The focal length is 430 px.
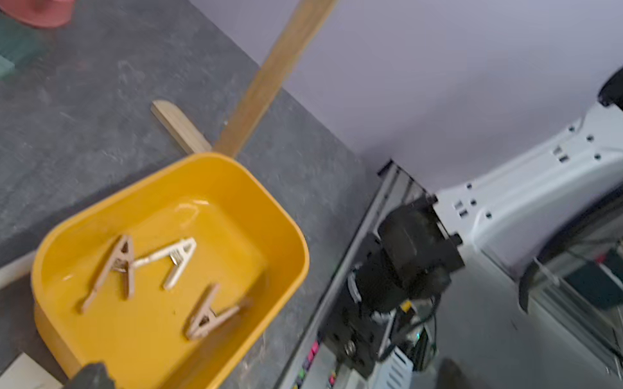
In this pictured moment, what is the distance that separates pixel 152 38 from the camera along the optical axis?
62.4cm

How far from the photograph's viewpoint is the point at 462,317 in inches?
26.02

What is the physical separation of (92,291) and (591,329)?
866 mm

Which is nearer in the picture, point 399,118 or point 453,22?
point 453,22

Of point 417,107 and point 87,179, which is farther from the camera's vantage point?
point 417,107

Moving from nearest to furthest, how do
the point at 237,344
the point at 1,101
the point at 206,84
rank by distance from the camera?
the point at 237,344
the point at 1,101
the point at 206,84

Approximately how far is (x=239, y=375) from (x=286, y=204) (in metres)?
0.227

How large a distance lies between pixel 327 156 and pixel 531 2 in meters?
0.363

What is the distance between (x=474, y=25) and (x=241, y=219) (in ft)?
1.527

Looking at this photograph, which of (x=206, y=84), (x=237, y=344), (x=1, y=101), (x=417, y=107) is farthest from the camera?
(x=417, y=107)

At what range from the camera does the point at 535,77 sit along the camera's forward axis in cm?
68.6

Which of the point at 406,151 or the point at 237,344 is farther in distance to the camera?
the point at 406,151

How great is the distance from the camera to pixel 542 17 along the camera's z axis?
643mm

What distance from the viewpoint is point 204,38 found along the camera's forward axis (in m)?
0.707

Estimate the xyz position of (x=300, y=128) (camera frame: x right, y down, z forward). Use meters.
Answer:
(-0.020, -0.105, 0.714)

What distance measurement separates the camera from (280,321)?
473 millimetres

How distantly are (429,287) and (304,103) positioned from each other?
0.447 meters

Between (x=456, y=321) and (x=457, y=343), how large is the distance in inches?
1.27

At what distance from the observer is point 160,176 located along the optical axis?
1.313 ft

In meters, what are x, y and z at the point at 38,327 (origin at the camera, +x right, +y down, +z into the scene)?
(-0.205, 0.093, 0.317)

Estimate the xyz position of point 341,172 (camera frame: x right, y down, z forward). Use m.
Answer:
(0.045, -0.037, 0.708)

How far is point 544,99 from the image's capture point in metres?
0.697

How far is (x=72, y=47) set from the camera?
0.515 m
